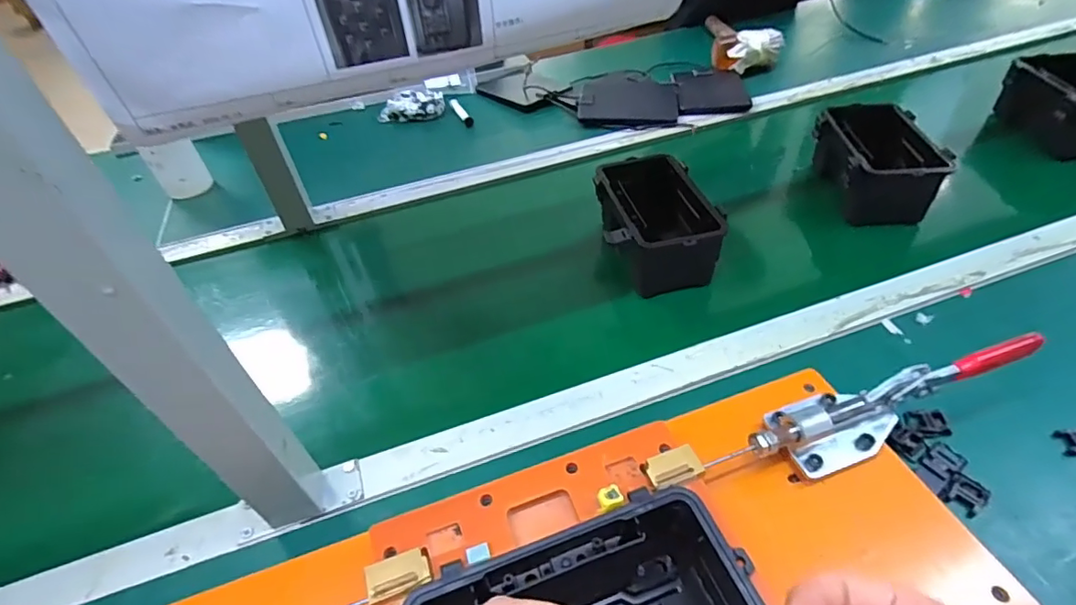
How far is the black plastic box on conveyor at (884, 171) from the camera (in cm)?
66.6
